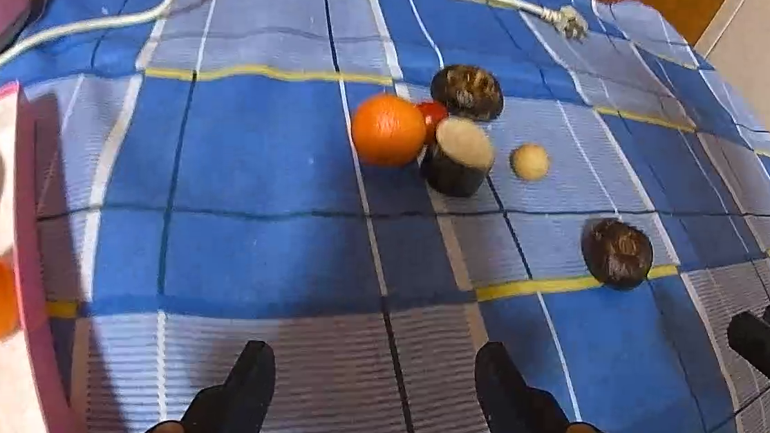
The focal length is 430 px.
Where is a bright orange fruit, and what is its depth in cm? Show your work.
Position in the image: (387, 127)
Edges: (351, 129), (426, 129)
Size in pixels = 426 - 351 = 75 px
Real size ~ 3.7 cm
Depth = focal length * real size / size in pixels = 430 * 3.7 / 75 = 21.2 cm
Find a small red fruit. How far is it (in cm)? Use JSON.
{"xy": [433, 111], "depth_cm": 22.7}
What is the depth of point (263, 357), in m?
0.108
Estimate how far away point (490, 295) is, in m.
0.195
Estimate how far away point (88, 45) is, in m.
0.226
